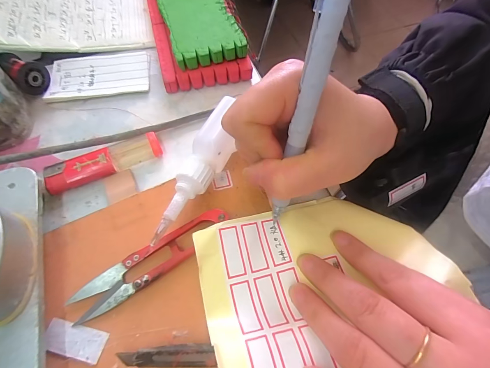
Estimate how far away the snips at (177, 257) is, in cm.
17.1
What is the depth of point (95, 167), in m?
0.202
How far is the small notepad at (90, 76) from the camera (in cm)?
25.4
